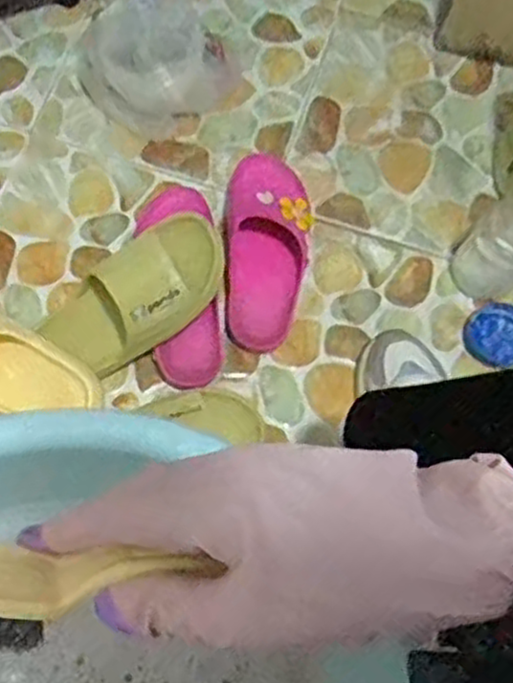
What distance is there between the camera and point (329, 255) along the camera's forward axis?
894 millimetres

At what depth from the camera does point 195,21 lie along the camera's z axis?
0.94 metres

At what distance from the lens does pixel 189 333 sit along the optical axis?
82.0 centimetres

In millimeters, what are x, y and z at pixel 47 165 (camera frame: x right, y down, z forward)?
(-247, -203, 900)

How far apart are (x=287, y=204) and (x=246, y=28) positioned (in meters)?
0.27

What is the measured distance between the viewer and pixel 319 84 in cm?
97.8

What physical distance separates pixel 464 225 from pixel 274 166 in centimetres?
22.2

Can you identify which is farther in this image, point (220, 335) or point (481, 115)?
point (481, 115)

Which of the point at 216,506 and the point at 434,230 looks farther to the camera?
the point at 434,230

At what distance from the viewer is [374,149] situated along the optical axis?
0.96 metres

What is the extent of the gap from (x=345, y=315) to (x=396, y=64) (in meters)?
0.33

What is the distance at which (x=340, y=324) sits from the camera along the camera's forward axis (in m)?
0.88

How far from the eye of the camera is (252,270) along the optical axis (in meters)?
0.83

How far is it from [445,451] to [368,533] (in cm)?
30.7

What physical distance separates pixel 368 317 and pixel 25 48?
52.7 centimetres

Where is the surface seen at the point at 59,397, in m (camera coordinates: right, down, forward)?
(-0.198, 0.057, 0.743)

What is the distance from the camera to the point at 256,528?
26.1 cm

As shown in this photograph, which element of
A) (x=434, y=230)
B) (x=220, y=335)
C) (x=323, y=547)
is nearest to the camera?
(x=323, y=547)

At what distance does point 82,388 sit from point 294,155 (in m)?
0.39

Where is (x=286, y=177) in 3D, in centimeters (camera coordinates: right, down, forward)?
(2.9, -17.7, 89.4)

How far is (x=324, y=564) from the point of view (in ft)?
0.86

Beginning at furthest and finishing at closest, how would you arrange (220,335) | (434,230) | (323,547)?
(434,230), (220,335), (323,547)

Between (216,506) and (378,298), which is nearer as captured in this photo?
(216,506)
